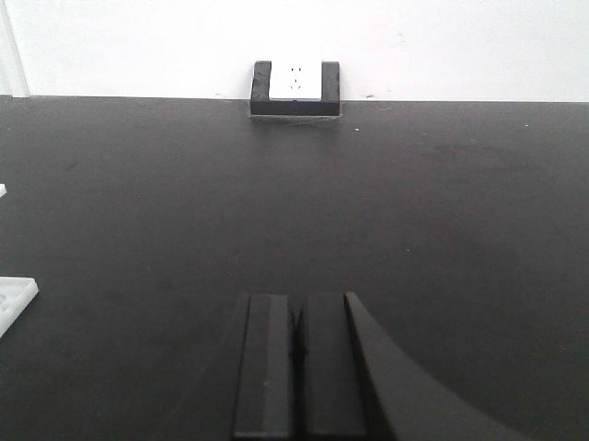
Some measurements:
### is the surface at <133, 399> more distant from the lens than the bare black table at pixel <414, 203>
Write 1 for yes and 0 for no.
0

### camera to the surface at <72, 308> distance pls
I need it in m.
about 0.350 m

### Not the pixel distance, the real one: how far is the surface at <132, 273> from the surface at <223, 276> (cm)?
about 7.7 cm

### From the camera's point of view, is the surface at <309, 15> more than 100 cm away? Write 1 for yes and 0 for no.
0

